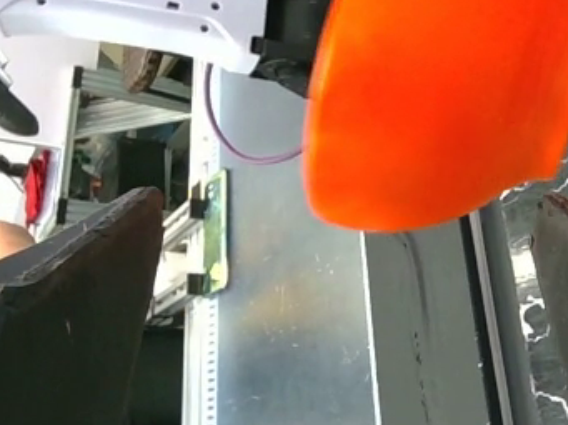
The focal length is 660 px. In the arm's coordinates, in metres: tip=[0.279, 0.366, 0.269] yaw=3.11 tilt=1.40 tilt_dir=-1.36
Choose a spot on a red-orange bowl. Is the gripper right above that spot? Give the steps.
Red-orange bowl: at (443, 44)
Going straight down, the gripper lands at: (439, 219)
Error right in the picture: about 0.028 m
Error up in the picture: about 0.030 m
Picture right, in the arm's axes = (cos(yaw), sin(yaw)) = (cos(3.11), sin(3.11)) = (-1.000, 0.032)
Picture up, in the arm's axes = (-sin(yaw), cos(yaw)) = (-0.032, -1.000)
Move = error right * picture right + error up * picture up = 0.028 * (-1.000, 0.032) + 0.030 * (-0.032, -1.000) = (-0.029, -0.029) m
New position = tip + move = (0.279, 0.366) + (-0.029, -0.029) = (0.250, 0.337) m
Length of the move = sqrt((-0.029)^2 + (-0.029)^2) = 0.041 m
Lined up (within 0.02 m)? 0.041 >= 0.02, so no
